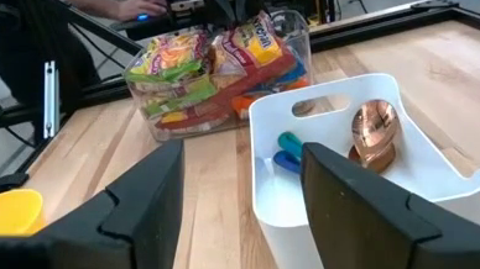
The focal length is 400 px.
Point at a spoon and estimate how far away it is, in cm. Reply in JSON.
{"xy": [375, 120], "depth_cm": 37.7}
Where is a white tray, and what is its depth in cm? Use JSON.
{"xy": [422, 172], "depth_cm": 33.7}
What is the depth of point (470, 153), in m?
0.373
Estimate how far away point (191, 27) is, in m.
0.599
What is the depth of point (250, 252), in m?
0.333
